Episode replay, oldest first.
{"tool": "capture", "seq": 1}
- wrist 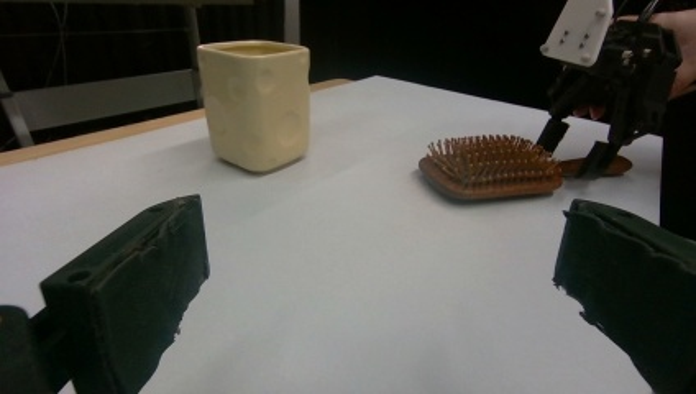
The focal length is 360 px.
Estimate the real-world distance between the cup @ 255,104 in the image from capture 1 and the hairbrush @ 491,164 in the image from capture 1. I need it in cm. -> 21.6 centimeters
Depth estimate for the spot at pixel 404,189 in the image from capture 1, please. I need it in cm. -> 33.8 centimeters
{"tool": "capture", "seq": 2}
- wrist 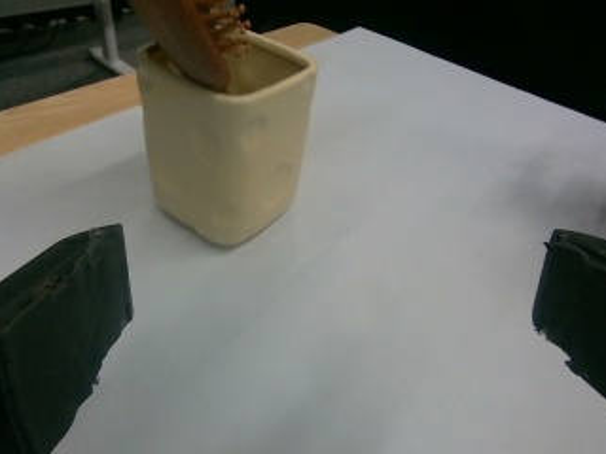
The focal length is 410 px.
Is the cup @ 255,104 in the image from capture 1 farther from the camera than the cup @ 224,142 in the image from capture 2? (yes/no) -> yes
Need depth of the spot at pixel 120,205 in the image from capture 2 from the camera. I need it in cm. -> 28.7 centimeters
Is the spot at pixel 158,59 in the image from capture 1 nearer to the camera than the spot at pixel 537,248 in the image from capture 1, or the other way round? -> the spot at pixel 537,248 in the image from capture 1
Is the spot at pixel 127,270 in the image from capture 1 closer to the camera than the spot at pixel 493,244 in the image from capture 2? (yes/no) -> yes
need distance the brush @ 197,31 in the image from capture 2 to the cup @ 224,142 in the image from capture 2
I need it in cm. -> 5.6 centimeters
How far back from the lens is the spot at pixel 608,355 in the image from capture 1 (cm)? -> 18.9 centimeters
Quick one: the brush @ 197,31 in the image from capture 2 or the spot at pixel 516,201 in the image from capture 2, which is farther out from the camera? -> the spot at pixel 516,201 in the image from capture 2
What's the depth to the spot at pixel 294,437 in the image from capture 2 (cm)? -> 19.5 centimeters
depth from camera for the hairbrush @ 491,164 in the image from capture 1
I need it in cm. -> 32.1 centimeters
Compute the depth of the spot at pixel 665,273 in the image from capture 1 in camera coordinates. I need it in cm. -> 6.3 centimeters
